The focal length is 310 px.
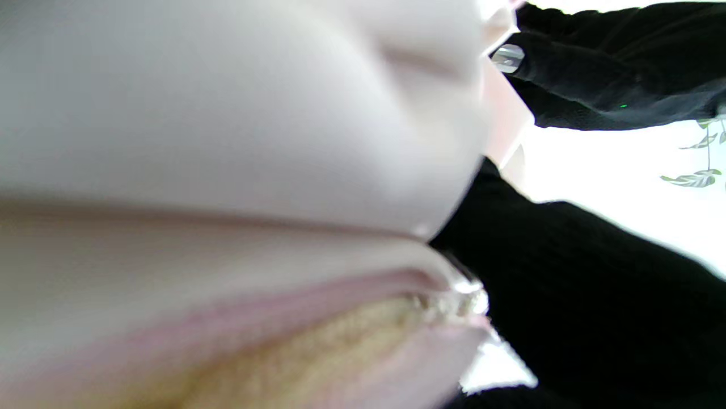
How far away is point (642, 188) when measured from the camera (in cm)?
59.4

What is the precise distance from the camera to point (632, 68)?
0.549ft

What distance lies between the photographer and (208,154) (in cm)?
6.2

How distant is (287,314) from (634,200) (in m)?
0.769

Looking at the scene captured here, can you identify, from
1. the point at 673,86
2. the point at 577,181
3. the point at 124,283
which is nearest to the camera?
the point at 124,283

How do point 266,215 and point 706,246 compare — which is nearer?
point 266,215

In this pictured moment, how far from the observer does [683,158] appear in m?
0.611

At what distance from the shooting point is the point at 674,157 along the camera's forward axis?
60.8 centimetres

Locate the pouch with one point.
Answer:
(283, 364)

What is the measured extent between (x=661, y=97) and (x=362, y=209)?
19.6 cm

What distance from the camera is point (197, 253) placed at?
6.3 cm

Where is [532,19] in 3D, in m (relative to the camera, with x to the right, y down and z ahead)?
(0.140, -0.142, 0.236)

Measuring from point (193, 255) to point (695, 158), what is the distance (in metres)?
0.922

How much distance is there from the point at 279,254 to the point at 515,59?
18.0 centimetres

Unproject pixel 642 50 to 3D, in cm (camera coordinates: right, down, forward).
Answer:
(16.3, -8.5, 16.9)

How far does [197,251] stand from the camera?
63mm

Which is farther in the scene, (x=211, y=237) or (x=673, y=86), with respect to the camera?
(x=673, y=86)

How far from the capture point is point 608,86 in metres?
0.165
